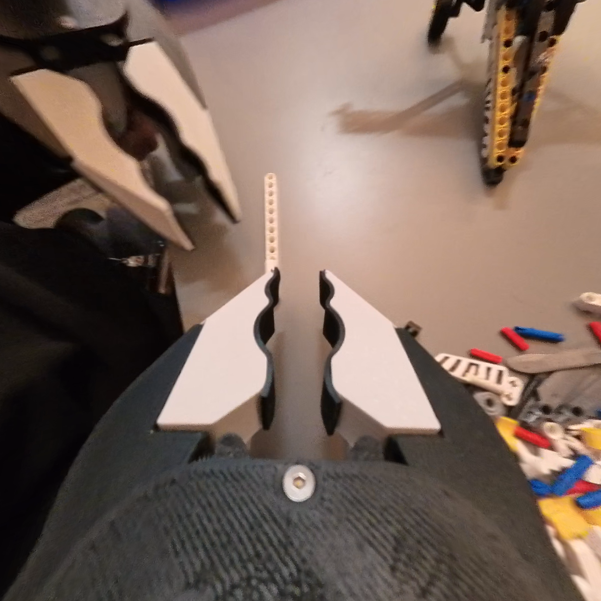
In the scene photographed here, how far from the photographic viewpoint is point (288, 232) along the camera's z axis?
200mm

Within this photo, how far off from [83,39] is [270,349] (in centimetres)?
18.8

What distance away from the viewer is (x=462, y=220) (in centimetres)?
18.8

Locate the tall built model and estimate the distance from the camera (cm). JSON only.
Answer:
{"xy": [505, 88], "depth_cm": 17.5}

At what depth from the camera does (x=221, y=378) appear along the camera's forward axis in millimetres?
75

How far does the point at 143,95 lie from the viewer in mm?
143

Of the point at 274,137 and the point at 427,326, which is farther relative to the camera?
the point at 274,137

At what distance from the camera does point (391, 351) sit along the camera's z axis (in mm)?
84

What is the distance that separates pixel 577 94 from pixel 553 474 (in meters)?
0.277

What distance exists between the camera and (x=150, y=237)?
1.008 feet

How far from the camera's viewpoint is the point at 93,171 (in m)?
0.130

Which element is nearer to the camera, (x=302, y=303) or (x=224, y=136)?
(x=302, y=303)

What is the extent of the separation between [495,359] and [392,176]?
14.5 cm

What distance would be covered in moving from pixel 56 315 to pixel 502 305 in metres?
0.286

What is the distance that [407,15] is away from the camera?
0.870 ft

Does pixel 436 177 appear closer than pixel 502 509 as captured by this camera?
No

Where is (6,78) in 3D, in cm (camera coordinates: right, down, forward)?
(-13.0, -9.9, 11.8)

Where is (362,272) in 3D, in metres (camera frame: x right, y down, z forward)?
(0.042, -0.020, 0.184)
